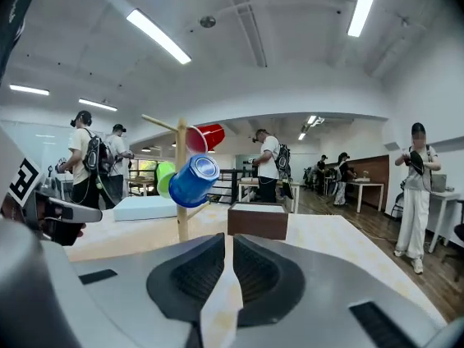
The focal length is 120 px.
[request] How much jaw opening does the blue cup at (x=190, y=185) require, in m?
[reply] roughly 0.05 m
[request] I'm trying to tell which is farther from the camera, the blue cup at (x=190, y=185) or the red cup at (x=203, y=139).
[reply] the red cup
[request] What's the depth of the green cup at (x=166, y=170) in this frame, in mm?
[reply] roughly 257 mm
